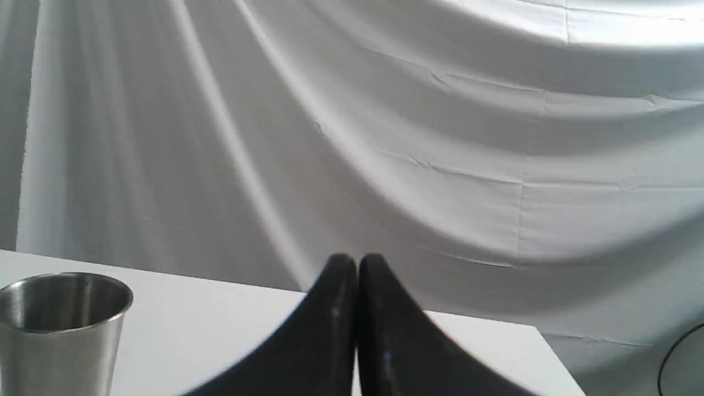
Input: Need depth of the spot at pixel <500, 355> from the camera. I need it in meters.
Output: 0.604 m
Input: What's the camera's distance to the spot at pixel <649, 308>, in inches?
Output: 37.6 in
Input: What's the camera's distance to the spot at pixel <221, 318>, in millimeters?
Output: 552 mm
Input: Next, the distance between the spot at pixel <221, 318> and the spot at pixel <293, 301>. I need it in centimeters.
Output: 10.4 cm
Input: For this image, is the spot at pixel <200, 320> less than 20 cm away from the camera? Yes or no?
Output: no
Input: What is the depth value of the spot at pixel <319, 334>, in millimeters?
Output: 80 mm
